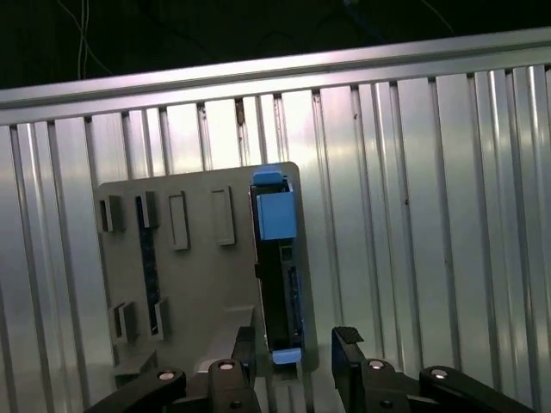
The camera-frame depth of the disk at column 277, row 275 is 200 mm.
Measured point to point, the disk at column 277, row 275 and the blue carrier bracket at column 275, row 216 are 35 mm apart.
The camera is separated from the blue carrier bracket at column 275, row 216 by 195 mm.
